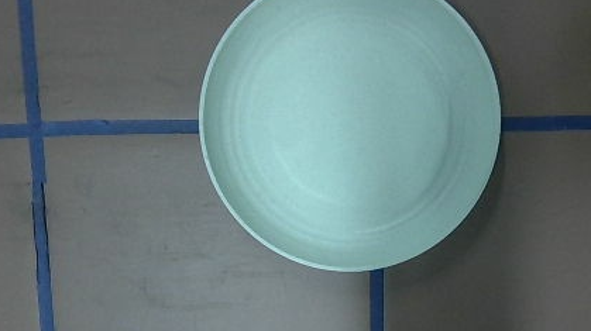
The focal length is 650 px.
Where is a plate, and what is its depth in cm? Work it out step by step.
Position in the image: (350, 107)
Opposite edges: (199, 118), (500, 118)
Apparent span = 500 − 199 = 301 px
Real span ≈ 20.0 cm
Distance from the camera = focal length × real span ÷ apparent span = 650 × 20.0 ÷ 301 = 43.2 cm
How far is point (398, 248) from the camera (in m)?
0.454
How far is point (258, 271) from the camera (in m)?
0.474
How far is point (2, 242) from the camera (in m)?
0.473
